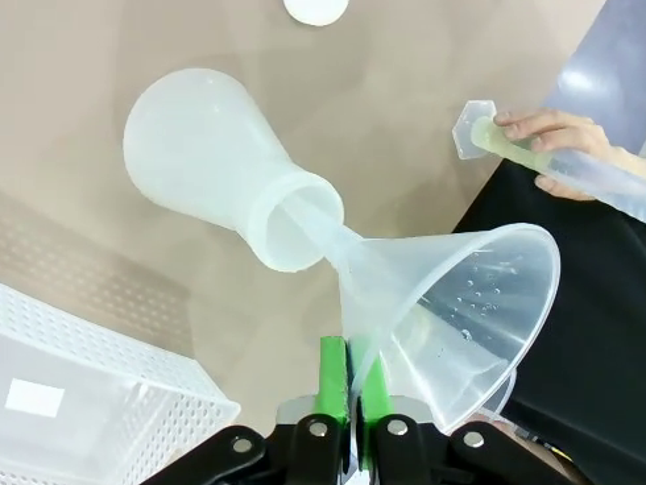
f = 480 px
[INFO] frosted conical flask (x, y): (206, 156)
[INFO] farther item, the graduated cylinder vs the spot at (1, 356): the graduated cylinder
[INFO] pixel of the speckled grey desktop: can't see any speckled grey desktop
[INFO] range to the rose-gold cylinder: not in frame
